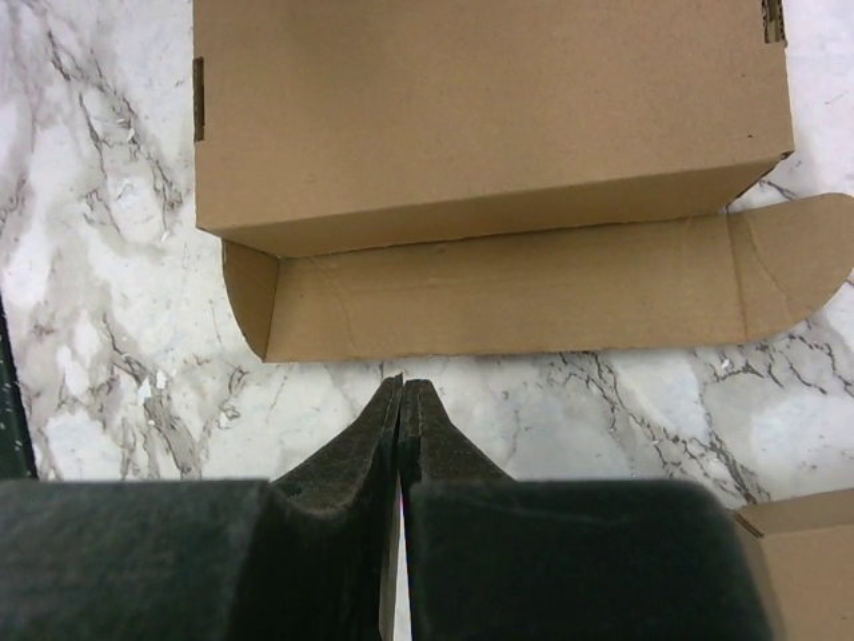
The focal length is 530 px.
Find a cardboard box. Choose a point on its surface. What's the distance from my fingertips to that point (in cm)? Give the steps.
Where the fingertips would meet: at (405, 387), depth ≈ 14.9 cm
Cardboard box: at (363, 123), depth ≈ 16.5 cm
Forward = object depth − fingertip depth = 16.5 − 14.9 = 1.6 cm
Right of the fingertips ≈ -1.4 cm
Down from the fingertips ≈ -8.1 cm
Distance = √(forward² + right² + down²) = √(1.6² + (-1.4)² + (-8.1)²) = 8.4 cm
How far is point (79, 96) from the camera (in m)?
0.261
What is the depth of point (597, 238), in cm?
19.0
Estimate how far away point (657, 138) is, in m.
0.143
